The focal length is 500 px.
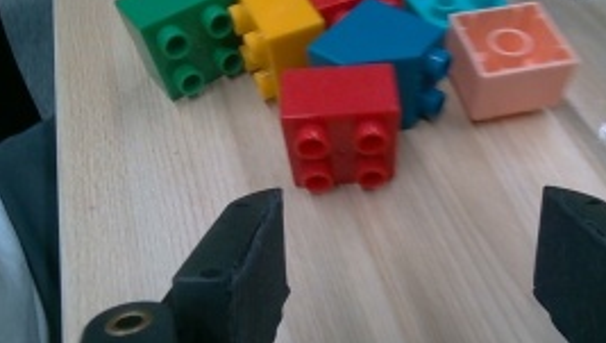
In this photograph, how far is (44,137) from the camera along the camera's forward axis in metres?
0.28

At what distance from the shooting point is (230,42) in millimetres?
182

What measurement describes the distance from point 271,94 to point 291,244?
0.186ft

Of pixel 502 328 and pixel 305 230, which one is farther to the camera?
pixel 305 230

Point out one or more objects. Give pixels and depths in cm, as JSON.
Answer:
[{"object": "red brick", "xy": [341, 139], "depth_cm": 13.7}]

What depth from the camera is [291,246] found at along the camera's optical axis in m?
0.14

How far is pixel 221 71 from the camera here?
189 mm

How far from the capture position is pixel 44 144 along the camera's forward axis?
280 mm

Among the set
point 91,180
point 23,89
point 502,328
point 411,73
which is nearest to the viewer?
point 502,328

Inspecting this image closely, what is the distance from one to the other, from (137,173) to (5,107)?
32.3 centimetres

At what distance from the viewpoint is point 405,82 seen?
0.15 m

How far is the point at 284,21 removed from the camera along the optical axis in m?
0.16

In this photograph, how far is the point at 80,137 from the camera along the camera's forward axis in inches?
7.14

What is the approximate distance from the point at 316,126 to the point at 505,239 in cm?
6.3

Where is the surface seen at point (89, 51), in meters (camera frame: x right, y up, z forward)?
(-0.083, 0.047, 0.209)

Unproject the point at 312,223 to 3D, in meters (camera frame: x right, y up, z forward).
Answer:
(0.003, -0.016, 0.149)

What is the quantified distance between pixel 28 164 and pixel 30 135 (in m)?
0.03

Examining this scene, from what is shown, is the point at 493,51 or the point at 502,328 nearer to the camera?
the point at 502,328
